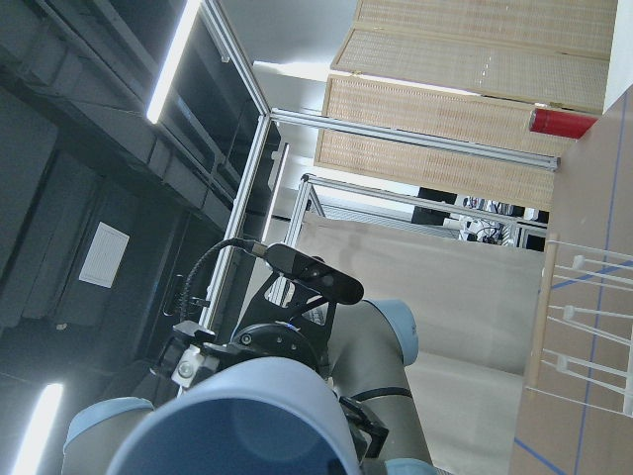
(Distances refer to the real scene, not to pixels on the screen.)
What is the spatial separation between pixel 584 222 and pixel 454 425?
3.312 feet

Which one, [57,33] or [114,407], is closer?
[114,407]

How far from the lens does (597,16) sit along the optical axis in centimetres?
198.6

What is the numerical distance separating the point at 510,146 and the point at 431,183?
1.081 ft

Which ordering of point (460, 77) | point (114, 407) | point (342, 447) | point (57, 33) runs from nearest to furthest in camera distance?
point (342, 447)
point (114, 407)
point (460, 77)
point (57, 33)

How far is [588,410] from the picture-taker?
83.7cm

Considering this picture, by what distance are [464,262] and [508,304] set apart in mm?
236

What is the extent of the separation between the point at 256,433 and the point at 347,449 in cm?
7.7

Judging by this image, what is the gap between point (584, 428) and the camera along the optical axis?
839 mm

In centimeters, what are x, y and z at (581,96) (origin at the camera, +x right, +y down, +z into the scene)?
(103.7, -54.7, 178.5)

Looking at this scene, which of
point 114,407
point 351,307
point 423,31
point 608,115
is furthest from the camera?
point 423,31

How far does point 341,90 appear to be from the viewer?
6.174ft

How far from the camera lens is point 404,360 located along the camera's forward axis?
1.545ft

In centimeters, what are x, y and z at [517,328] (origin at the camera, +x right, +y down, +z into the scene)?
(79.8, 36.6, 181.1)

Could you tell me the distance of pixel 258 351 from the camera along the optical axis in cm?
32.3

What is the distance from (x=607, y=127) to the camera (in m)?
1.038

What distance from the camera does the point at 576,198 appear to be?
1.143 metres

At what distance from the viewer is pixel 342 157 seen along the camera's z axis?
1947mm

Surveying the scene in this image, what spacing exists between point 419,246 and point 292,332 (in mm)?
1632

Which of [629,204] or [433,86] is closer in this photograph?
[629,204]

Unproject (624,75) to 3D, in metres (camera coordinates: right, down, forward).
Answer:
(0.849, -0.442, 1.252)

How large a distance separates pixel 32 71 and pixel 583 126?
8.957ft

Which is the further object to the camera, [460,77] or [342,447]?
[460,77]
